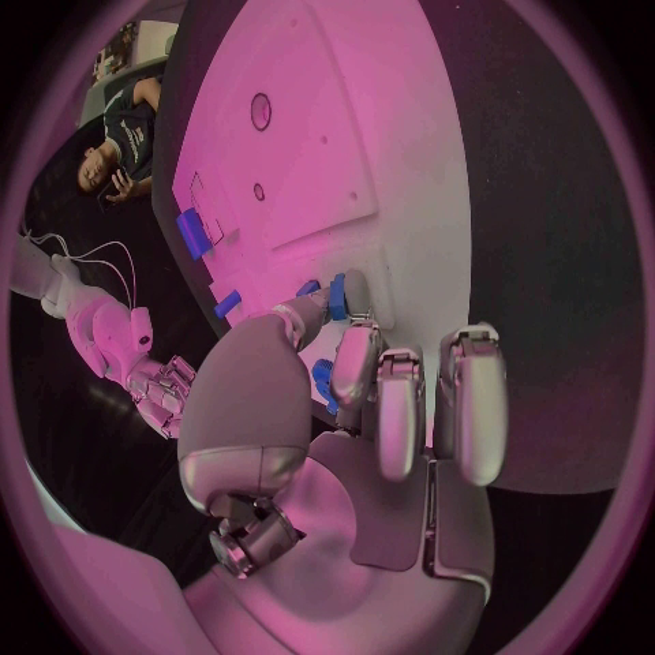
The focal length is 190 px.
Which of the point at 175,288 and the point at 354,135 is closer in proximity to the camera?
the point at 354,135

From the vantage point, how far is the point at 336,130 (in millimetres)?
86

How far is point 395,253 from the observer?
0.117 metres

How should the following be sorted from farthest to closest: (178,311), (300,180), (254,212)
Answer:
(178,311) → (254,212) → (300,180)

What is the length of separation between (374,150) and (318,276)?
9.1 centimetres

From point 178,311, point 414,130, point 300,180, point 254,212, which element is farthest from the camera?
point 178,311

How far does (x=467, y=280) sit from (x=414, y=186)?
5.7cm

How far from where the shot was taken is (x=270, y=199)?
0.442ft

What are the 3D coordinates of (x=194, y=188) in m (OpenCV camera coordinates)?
(-0.156, -0.128, 0.156)

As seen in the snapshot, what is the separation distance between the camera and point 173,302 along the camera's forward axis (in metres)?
0.568

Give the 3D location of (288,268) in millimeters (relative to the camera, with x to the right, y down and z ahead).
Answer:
(-41, -46, 172)

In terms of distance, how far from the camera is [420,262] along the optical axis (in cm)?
11.0

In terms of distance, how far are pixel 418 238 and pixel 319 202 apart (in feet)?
0.220

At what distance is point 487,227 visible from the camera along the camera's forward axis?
7.7cm

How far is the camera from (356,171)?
0.094 m

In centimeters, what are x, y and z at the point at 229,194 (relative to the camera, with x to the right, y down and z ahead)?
(-10.5, -11.2, 15.9)

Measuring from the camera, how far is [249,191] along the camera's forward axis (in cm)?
14.2

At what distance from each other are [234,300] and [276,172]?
0.529ft

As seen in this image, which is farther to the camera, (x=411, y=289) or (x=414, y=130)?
(x=411, y=289)

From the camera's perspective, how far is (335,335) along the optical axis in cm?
18.7

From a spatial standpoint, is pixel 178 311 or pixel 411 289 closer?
pixel 411 289

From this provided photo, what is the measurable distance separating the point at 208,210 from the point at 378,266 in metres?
0.191

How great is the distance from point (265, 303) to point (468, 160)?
228 mm
